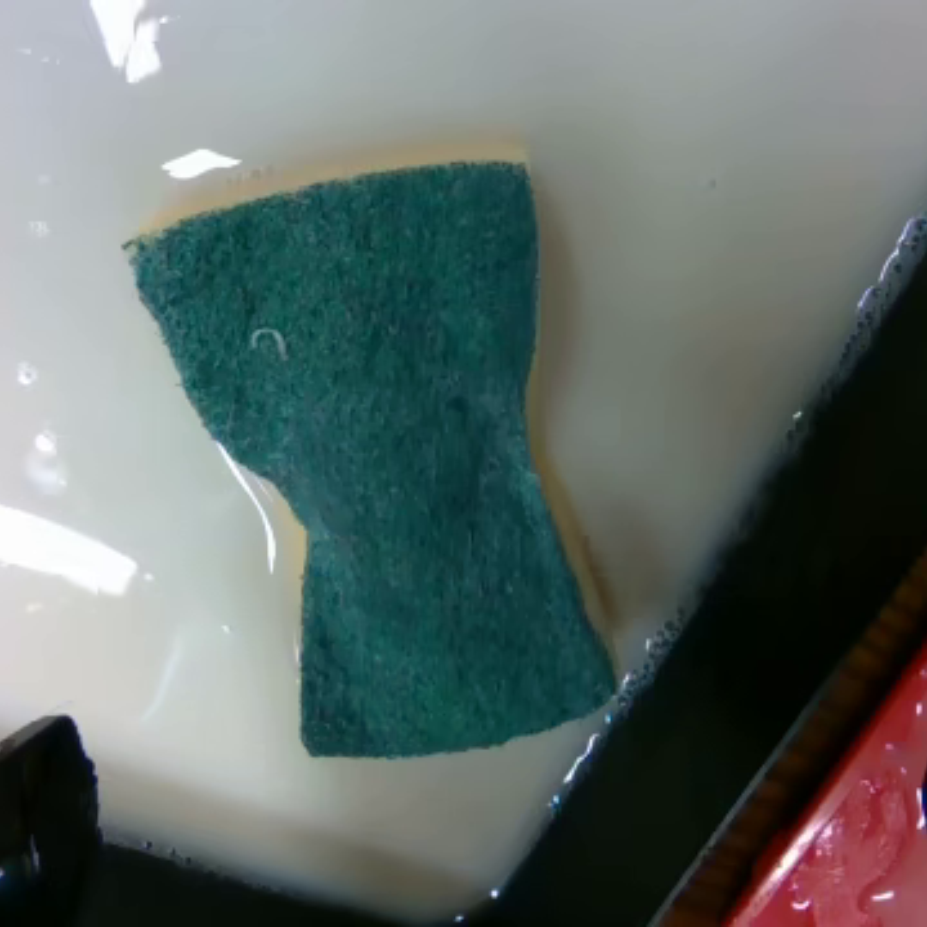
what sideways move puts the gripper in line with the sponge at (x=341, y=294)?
left by 2.4 cm
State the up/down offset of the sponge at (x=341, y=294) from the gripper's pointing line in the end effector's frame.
up by 4.1 cm
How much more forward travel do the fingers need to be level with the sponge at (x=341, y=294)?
4.9 cm
